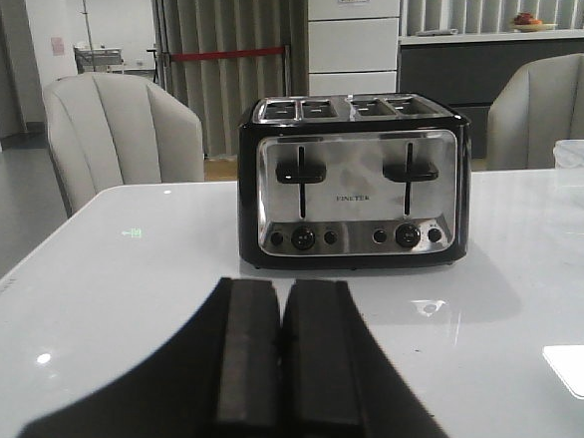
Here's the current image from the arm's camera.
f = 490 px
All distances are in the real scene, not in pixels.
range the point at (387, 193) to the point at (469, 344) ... 179 mm
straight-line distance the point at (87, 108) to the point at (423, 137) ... 1258 mm
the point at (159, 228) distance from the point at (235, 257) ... 165 mm
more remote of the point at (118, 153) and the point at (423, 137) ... The point at (118, 153)
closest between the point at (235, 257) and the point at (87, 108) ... The point at (235, 257)
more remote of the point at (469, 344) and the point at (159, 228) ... The point at (159, 228)
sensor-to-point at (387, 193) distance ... 540 mm
